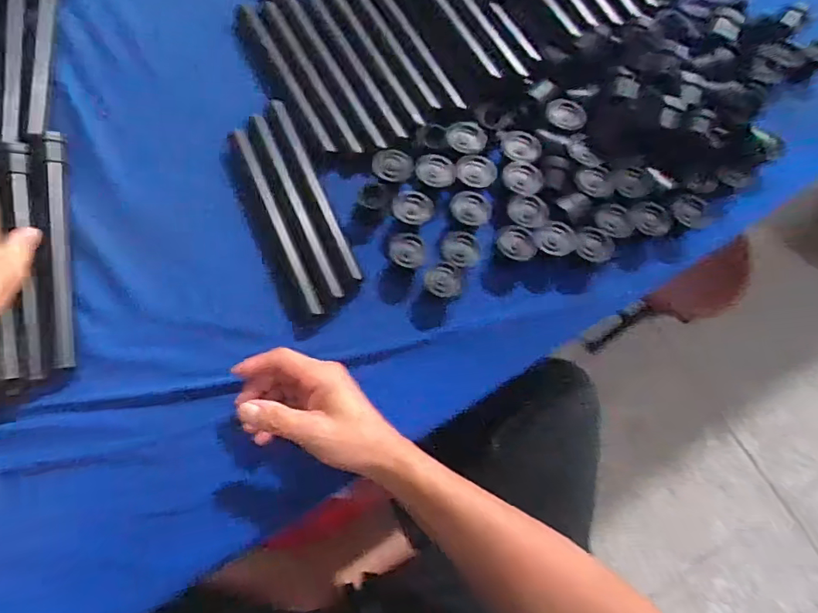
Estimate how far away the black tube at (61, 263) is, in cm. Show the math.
Edge pixels: (53, 131), (65, 368)
Real size ≈ 23.3 cm
Apparent size = √((65 - 53)² + (368 - 131)²) = 237 px
Focal length ≈ 510 px
Distance = focal length × real size / apparent size = 510 × 23.3 / 237 = 50.1 cm
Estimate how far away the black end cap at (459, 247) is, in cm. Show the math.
Edge pixels: (440, 249), (479, 249)
Real size ≈ 3.9 cm
Apparent size = 479 - 440 = 39 px
Distance = focal length × real size / apparent size = 510 × 3.9 / 39 = 51.0 cm
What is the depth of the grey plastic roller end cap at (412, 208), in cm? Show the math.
Edge pixels: (390, 208), (434, 208)
Real size ≈ 4.3 cm
Apparent size = 434 - 390 = 44 px
Distance = focal length × real size / apparent size = 510 × 4.3 / 44 = 49.8 cm
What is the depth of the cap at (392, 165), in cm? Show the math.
Edge pixels: (371, 166), (414, 166)
Real size ≈ 4.4 cm
Apparent size = 414 - 371 = 43 px
Distance = focal length × real size / apparent size = 510 × 4.4 / 43 = 52.2 cm
